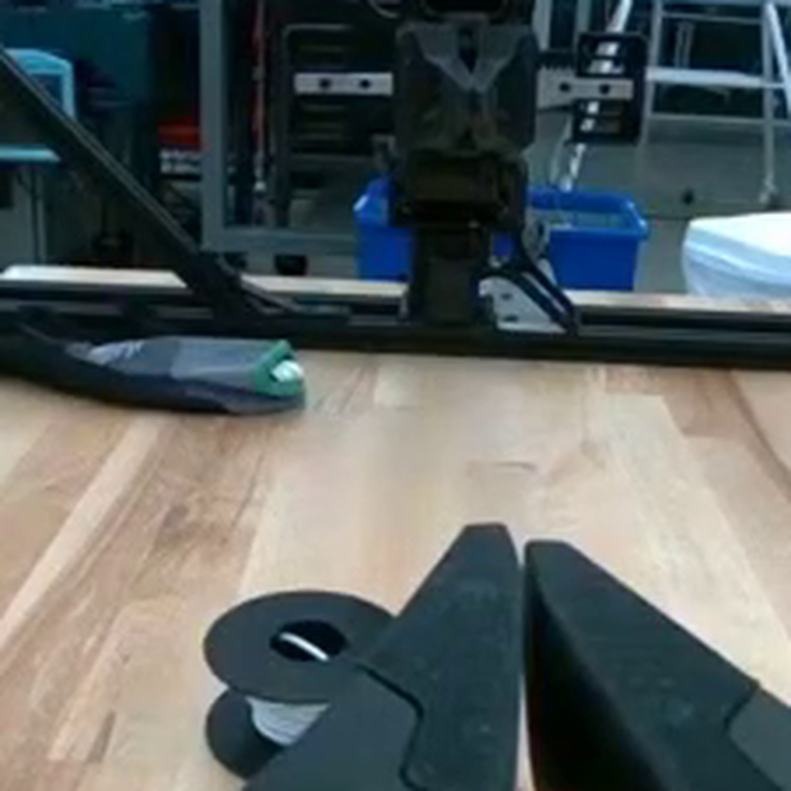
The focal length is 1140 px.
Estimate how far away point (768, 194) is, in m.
5.022
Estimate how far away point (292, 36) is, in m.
2.892
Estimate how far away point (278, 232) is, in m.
2.840
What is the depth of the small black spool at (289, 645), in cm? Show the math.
Physical size ≈ 6.3 cm
Edge pixels: (206, 729), (340, 595)
Apparent size = √((340 - 206)² + (729 - 595)²) = 190 px
Depth = focal length × physical size / apparent size = 1140 × 6.3 / 190 = 37.8 cm
